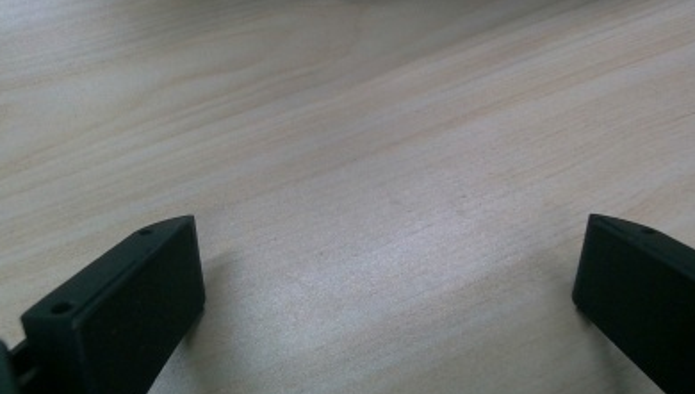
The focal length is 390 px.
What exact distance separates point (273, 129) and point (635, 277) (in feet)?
0.364

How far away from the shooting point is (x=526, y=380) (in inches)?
3.99

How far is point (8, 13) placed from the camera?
167 mm

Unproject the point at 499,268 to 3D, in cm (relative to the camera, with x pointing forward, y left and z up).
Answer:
(11.4, -4.5, -2.1)

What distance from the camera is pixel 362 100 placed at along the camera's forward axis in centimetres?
14.4

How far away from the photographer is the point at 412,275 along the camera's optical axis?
0.367ft

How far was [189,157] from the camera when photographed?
13.1cm

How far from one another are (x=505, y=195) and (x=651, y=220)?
4.7 centimetres

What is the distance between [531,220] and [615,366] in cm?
4.5

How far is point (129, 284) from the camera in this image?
6.6 cm

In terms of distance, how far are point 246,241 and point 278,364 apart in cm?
3.7

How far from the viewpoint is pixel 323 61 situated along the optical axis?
0.153 meters

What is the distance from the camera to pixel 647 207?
12.5 centimetres

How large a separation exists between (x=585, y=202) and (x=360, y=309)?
82mm

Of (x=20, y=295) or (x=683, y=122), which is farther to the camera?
(x=683, y=122)

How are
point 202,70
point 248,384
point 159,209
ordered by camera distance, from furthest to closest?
1. point 202,70
2. point 159,209
3. point 248,384

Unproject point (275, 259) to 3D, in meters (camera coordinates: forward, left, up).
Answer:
(0.116, 0.022, -0.019)

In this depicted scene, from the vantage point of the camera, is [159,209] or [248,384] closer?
[248,384]

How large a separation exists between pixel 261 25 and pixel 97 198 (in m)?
0.094

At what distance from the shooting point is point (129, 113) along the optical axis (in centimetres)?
14.0

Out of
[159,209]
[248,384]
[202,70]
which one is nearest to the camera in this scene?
[248,384]

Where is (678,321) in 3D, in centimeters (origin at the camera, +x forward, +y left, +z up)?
(6.6, -5.7, -2.2)

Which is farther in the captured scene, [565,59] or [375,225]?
[565,59]
